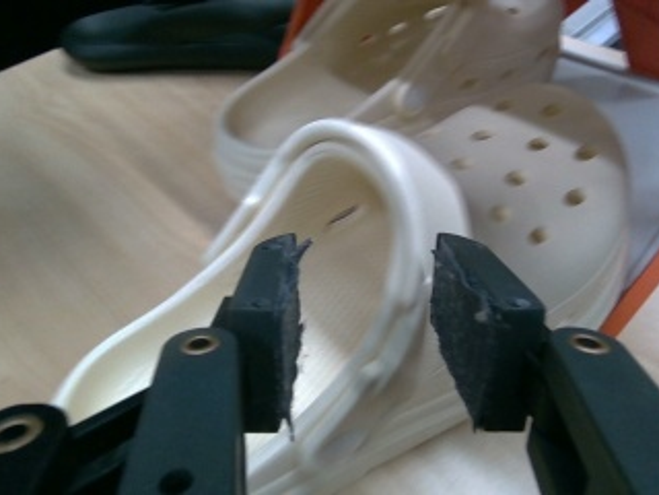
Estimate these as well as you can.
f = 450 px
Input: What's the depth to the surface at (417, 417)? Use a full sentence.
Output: The estimated depth of the surface at (417, 417) from the camera is 171 millimetres.
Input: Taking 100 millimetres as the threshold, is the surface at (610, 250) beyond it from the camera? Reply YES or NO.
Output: YES
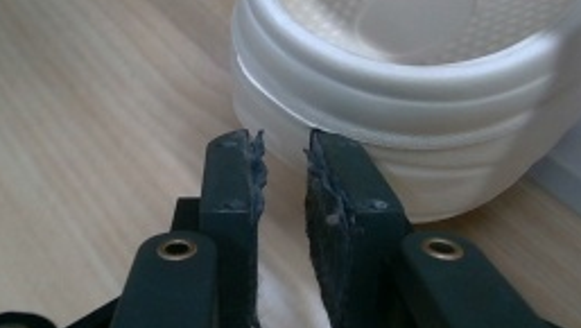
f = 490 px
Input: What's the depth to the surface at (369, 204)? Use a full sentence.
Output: The estimated depth of the surface at (369, 204) from the camera is 77 millimetres.
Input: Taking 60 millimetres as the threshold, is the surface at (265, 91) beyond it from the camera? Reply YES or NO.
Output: YES
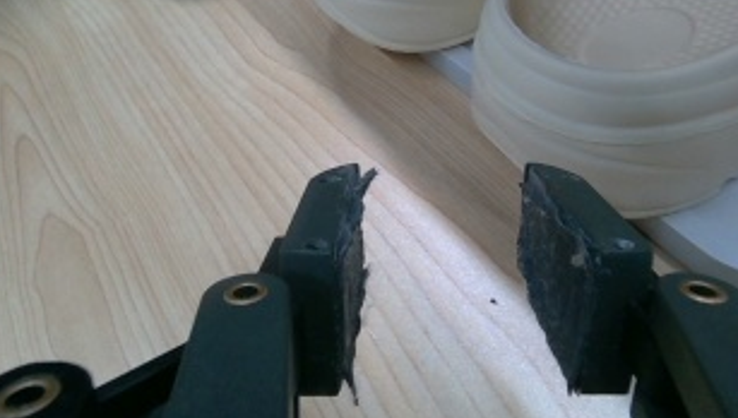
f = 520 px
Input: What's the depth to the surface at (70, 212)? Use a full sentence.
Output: The estimated depth of the surface at (70, 212) from the camera is 225 millimetres.
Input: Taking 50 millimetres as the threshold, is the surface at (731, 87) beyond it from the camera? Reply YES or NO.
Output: YES
